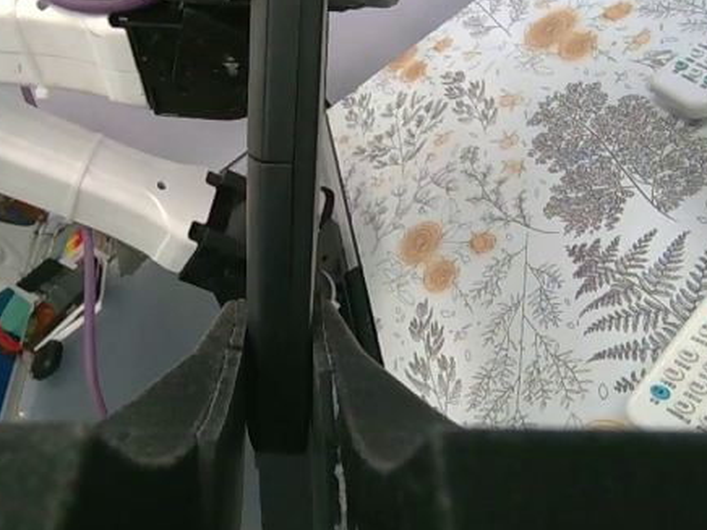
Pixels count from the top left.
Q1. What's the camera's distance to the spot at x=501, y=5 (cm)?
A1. 61.3

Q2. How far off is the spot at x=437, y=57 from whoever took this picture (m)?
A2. 0.634

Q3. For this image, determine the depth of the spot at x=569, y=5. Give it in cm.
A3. 55.3

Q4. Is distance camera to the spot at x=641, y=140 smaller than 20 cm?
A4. No

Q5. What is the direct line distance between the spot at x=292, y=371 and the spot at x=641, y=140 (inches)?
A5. 15.5

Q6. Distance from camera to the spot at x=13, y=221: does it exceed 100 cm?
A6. Yes

